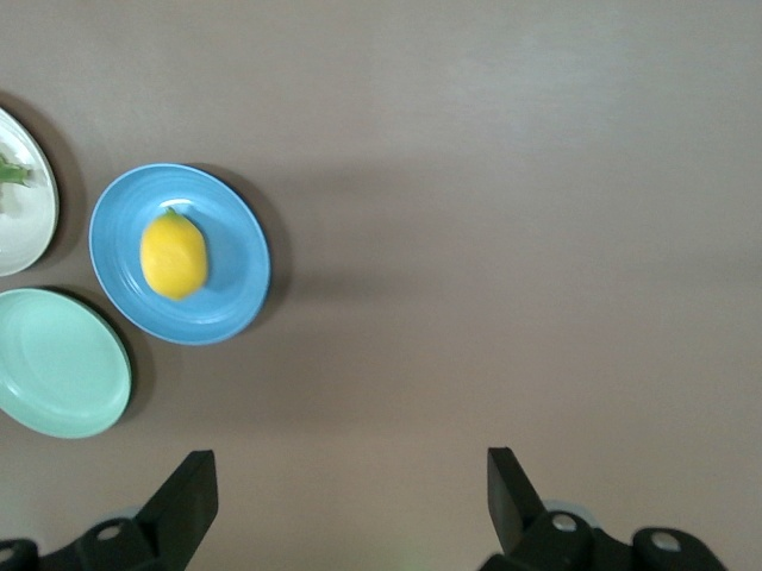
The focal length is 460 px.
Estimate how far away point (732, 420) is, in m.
0.509
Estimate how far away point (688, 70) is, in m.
0.408
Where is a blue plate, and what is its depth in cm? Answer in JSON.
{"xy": [210, 315], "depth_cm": 52.4}
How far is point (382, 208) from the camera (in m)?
0.477
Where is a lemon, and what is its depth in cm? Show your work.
Location: (173, 246)
Opposite edges: (145, 229), (201, 285)
Span in pixels = sqrt((201 - 145)^2 + (285 - 229)^2) = 79 px
True span ≈ 7.8 cm
Distance = focal length * true span / span in pixels = 460 * 7.8 / 79 = 45.4 cm
